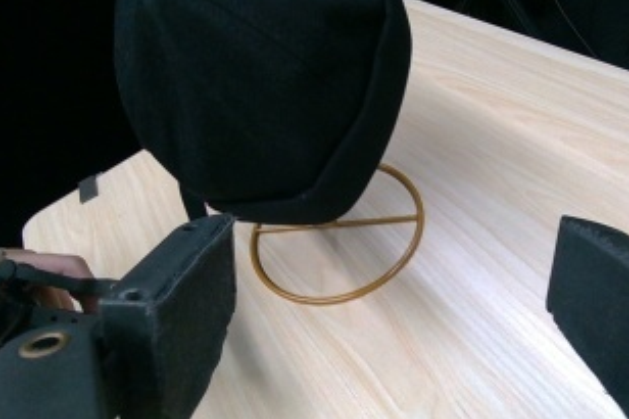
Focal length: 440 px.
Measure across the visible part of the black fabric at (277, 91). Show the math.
Physical size ≈ 14.9 cm
Endpoints: (121, 91), (403, 91)
Size in the image = 403 − 121 = 282 px
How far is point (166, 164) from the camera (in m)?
0.24
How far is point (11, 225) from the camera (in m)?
1.11
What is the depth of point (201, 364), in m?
0.08
